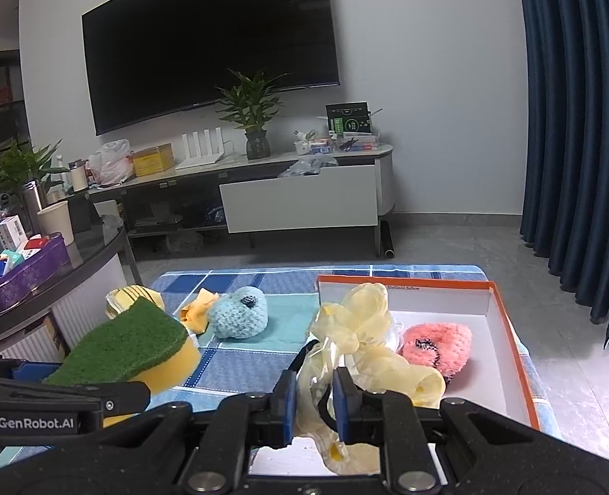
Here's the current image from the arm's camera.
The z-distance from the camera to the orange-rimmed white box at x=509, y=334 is 1.0 ft.
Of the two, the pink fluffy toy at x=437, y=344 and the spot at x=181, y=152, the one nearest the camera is the pink fluffy toy at x=437, y=344.
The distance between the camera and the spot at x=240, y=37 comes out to 4.5 ft.
